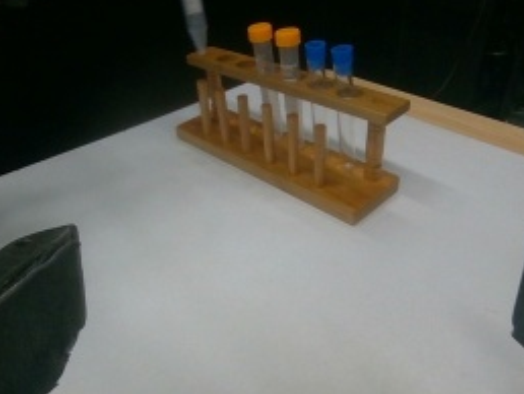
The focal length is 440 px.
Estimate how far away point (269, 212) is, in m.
0.380
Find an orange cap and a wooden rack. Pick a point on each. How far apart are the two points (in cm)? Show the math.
Orange cap: pixel (260, 29), depth ≈ 38.6 cm
Wooden rack: pixel (344, 185), depth ≈ 37.8 cm
Gap across the image ≈ 15.5 cm
Depth gap = 38.6 - 37.8 = 0.8 cm
Straight-line distance = sqrt(gap across the image^2 + depth gap^2) = sqrt(15.5^2 + 0.8^2) = 15.5 cm
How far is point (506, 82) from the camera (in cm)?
146.2
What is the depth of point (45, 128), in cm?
103.7
